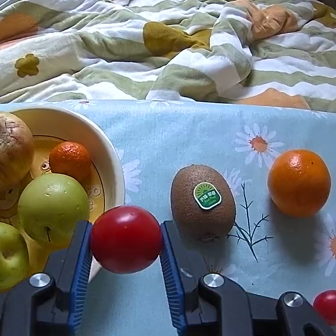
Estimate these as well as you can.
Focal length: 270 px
What's the range from the camera to the cloth at column 258, row 268?
a) 26.5 in
b) 14.5 in
c) 8.0 in
-> c
What's the range from the camera to the tomato at column 126, row 238?
a) 1.8 in
b) 3.9 in
-> b
What's the range from the camera to the spot at pixel column 49, row 301?
a) 2.7 in
b) 1.7 in
c) 4.2 in
-> a
What's the range from the camera to the spot at pixel column 260, row 289?
a) 3.6 in
b) 7.6 in
c) 15.9 in
d) 1.7 in
-> b
